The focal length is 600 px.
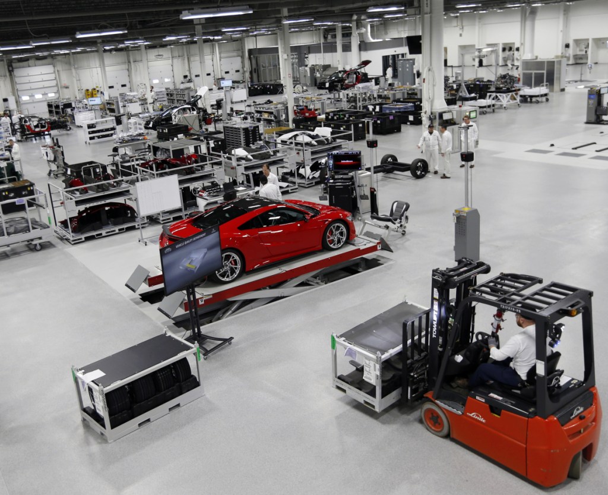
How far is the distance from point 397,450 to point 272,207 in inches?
211

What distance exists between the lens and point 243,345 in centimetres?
873

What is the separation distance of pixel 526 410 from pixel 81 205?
12.2 metres

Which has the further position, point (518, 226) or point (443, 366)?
point (518, 226)

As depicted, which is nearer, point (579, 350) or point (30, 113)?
point (579, 350)

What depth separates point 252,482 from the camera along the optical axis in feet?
19.4

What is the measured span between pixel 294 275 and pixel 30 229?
23.0ft

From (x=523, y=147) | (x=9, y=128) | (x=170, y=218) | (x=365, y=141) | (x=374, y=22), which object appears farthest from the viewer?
(x=374, y=22)

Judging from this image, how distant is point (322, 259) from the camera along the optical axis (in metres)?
10.8

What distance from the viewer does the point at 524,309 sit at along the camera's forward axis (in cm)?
528

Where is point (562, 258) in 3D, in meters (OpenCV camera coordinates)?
(4.75, 0.21, 11.05)

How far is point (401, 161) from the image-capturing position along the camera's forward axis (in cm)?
2061

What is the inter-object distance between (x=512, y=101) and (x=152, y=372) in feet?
98.2

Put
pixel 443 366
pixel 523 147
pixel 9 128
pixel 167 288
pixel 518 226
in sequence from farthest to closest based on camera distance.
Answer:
pixel 9 128
pixel 523 147
pixel 518 226
pixel 167 288
pixel 443 366

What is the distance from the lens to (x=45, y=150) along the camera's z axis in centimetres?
2312

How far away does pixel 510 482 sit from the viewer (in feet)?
18.5

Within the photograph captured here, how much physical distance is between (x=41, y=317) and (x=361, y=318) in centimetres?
547

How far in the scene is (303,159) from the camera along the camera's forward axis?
17781mm

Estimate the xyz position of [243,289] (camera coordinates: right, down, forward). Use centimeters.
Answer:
(-99, 68, 990)

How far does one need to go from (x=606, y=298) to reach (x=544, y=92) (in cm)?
2729

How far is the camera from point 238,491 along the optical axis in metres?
5.80

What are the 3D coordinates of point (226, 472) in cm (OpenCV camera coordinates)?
(-78, 227, 609)
